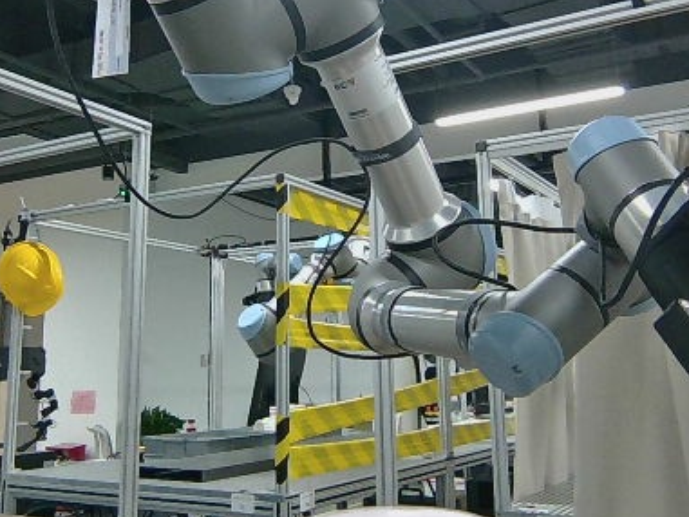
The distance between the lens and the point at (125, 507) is 73.7 inches.
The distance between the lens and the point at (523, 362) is 29.4 inches.
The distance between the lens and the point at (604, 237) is 29.4 inches.
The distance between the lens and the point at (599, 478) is 75.9 inches.
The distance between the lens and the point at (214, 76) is 35.4 inches.
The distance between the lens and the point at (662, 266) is 25.7 inches.
